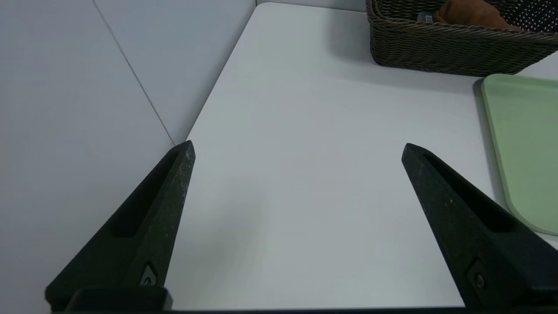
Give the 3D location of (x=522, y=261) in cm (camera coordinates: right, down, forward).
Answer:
(5.8, 2.4, 6.6)

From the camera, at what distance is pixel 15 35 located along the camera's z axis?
0.186 metres

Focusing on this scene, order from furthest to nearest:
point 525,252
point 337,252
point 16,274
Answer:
point 337,252, point 16,274, point 525,252

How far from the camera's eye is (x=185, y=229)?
1.109ft

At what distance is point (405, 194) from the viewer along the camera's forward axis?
0.353 metres

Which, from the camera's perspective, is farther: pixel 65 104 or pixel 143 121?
pixel 143 121

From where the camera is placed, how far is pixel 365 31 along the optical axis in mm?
542

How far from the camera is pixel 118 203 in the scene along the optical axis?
313mm

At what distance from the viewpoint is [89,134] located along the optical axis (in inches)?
10.07

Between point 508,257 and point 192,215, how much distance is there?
328 mm

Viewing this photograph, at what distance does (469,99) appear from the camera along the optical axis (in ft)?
1.434

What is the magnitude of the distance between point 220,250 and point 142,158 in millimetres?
145

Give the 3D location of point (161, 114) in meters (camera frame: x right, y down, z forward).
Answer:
(-0.150, -0.056, 0.359)

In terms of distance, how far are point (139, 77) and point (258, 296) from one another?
26.8 centimetres

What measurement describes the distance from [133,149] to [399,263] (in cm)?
32.4

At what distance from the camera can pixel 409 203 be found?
1.136 feet

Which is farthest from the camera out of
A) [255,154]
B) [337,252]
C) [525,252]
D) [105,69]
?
[255,154]

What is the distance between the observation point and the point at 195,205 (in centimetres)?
35.5

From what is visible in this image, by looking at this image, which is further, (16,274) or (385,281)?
(385,281)

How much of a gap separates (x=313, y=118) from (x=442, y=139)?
186mm

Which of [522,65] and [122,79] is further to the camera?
[522,65]

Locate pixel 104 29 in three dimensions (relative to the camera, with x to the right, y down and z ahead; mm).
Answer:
(-156, -116, 249)

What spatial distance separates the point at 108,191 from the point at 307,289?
9.26 inches
